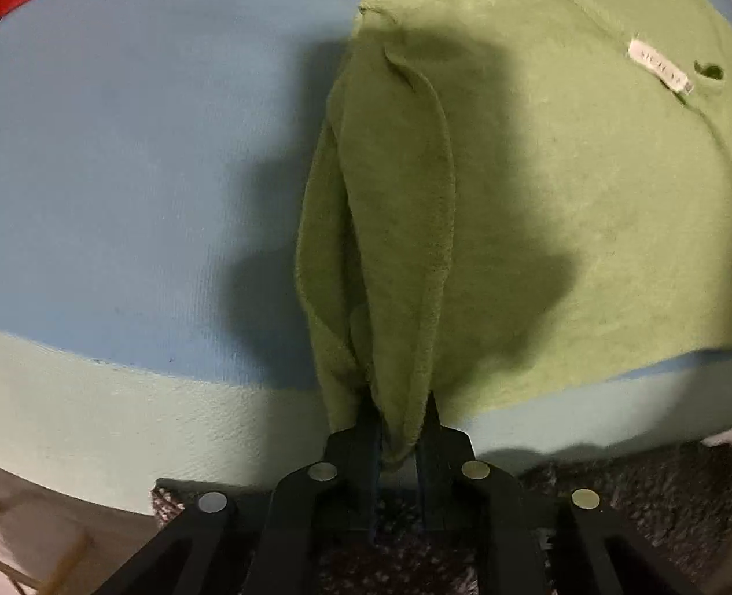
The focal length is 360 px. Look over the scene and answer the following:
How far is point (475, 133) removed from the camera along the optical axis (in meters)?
0.14

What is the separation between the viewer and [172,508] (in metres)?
0.14

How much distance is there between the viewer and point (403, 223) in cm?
12.5

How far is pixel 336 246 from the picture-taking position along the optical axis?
131mm

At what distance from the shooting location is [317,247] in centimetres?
12.9

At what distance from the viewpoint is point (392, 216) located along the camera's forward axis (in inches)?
4.95

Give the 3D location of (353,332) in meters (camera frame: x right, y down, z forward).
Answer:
(-0.005, 0.012, 0.127)

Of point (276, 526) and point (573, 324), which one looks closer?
point (276, 526)

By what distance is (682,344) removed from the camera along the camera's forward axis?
143 millimetres

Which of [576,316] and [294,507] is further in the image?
[576,316]

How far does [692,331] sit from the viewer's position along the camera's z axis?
14.3 cm

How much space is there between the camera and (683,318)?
143mm

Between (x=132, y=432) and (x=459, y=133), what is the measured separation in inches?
8.18

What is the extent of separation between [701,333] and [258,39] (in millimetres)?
294

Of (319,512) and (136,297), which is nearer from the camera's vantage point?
(319,512)

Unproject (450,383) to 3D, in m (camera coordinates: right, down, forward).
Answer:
(0.032, 0.033, 0.131)

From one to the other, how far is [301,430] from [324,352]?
0.149 ft

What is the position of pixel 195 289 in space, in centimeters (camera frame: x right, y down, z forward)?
(-7.2, -0.3, 13.8)

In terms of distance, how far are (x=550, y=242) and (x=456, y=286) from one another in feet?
0.16

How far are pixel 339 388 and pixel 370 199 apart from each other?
6.8 centimetres

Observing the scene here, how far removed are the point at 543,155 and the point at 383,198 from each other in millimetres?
82
